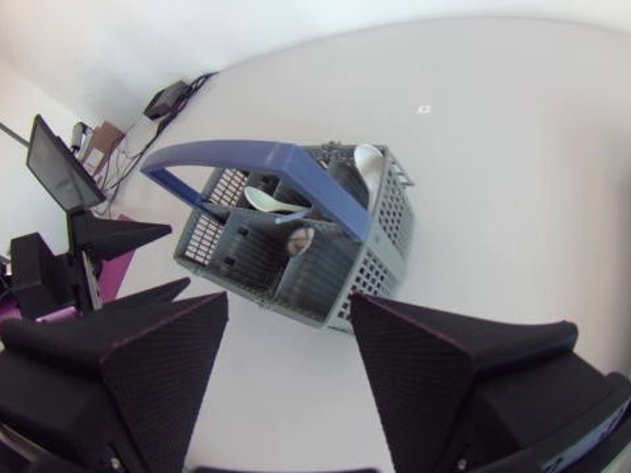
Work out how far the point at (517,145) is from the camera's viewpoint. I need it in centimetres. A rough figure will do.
Approx. 28 cm.
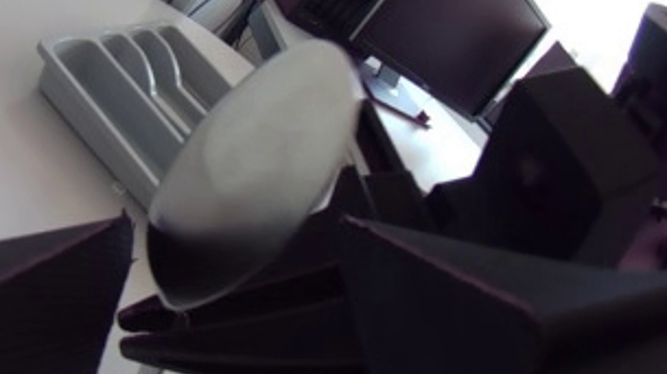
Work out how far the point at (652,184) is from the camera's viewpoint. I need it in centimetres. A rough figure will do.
Approx. 10 cm.
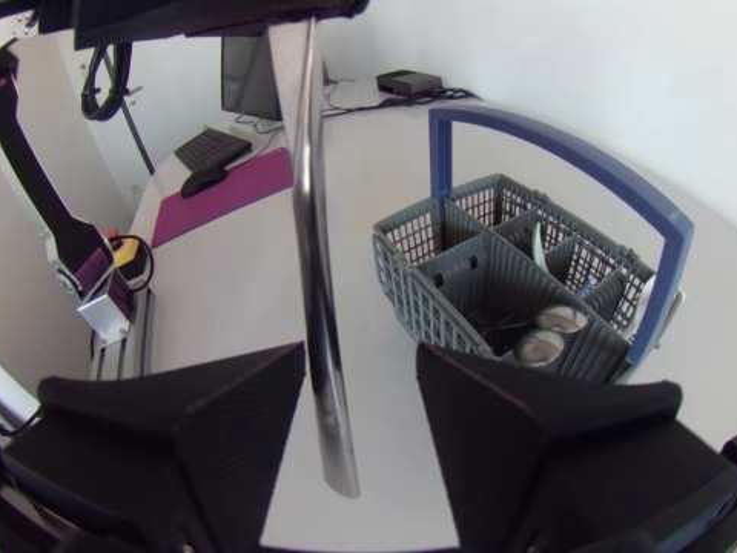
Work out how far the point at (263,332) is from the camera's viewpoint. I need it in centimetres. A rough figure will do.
Approx. 39 cm.
